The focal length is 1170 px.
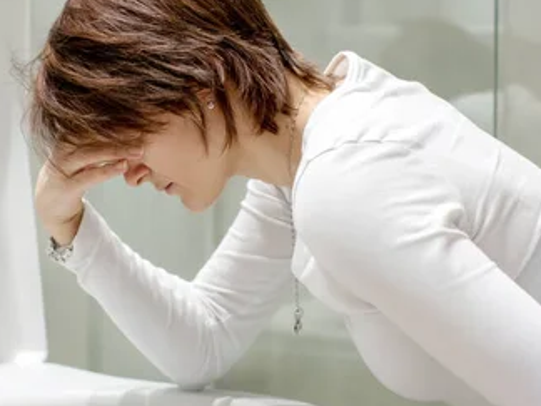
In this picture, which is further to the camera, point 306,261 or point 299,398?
point 299,398

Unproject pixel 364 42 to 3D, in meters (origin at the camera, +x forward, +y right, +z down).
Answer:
(1.52, 0.12, -0.21)

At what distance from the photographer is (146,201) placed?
5.11 ft

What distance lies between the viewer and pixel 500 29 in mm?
1467

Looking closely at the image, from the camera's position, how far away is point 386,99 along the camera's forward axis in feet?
3.02

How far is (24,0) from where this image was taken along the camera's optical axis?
1351 millimetres

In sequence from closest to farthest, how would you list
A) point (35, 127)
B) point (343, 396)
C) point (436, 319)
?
1. point (436, 319)
2. point (35, 127)
3. point (343, 396)

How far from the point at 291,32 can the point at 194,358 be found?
55 centimetres

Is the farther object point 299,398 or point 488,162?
point 299,398

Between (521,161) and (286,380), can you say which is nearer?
(521,161)

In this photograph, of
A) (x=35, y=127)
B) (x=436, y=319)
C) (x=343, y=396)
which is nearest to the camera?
(x=436, y=319)

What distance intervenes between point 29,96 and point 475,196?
0.45 metres

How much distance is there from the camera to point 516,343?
32.2 inches

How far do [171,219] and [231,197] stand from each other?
0.09 meters

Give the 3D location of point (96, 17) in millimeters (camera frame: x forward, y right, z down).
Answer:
(924, -138, -146)

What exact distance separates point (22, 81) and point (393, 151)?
473 mm

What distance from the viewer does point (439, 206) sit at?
85cm

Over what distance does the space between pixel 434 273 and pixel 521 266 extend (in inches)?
4.8

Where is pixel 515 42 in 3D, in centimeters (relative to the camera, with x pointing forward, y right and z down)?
(147, 31, -20)

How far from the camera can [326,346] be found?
155cm

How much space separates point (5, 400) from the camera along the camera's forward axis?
3.60 feet

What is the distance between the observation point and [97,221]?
3.67 ft

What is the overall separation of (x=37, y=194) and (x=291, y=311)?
0.55 metres
